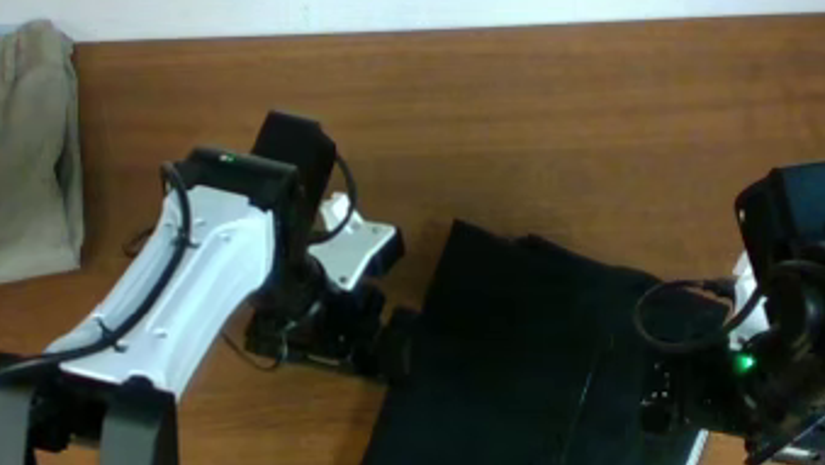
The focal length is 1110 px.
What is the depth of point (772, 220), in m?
0.637
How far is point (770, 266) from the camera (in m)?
0.636
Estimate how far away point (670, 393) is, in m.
0.719
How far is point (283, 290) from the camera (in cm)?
77.1
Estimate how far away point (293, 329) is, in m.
0.808
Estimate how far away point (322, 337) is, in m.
0.822
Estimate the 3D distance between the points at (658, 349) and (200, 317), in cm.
30.4
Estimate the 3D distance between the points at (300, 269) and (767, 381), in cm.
32.1
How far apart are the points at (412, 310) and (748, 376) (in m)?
0.268
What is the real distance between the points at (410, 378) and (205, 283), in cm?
30.5
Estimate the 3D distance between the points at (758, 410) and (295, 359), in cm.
39.0
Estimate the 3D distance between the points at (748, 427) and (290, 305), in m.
0.319
